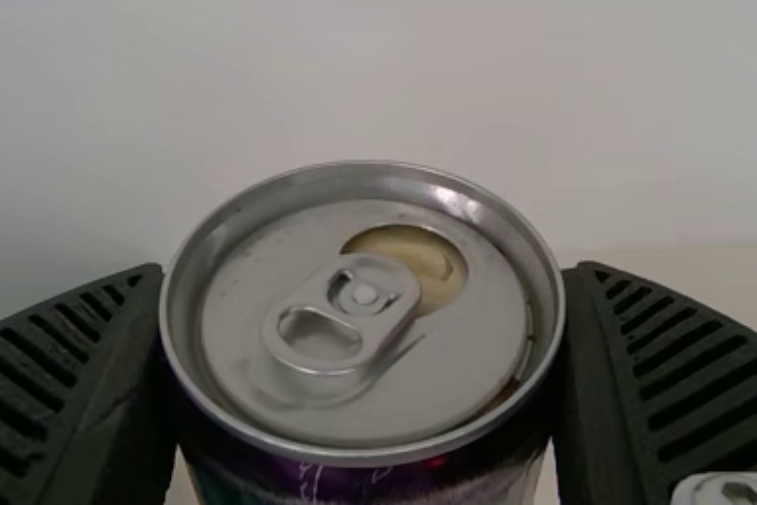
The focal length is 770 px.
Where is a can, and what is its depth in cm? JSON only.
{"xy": [363, 310], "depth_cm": 10.9}
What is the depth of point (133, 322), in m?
0.107
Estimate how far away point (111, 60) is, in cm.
34.1
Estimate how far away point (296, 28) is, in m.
0.334
